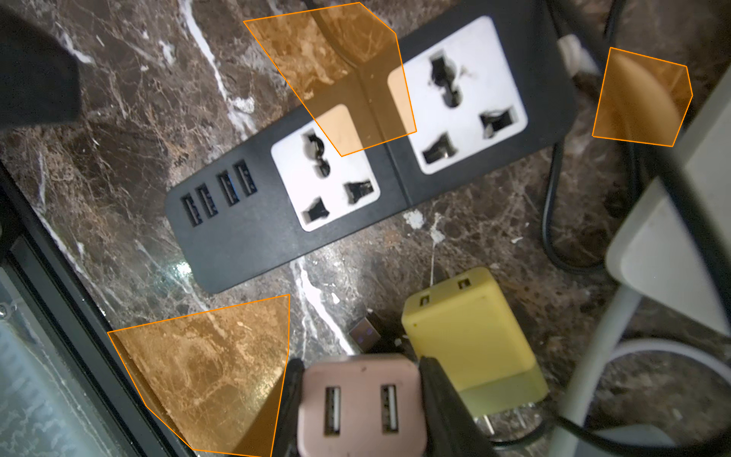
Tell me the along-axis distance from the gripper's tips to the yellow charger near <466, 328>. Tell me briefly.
0.8 centimeters more.
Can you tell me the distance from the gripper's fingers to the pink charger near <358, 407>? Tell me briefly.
The pink charger near <358, 407> is 2.1 centimeters away.
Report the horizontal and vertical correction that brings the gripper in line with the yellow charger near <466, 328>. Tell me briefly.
Shift it 3.8 centimeters right and 1.3 centimeters up.
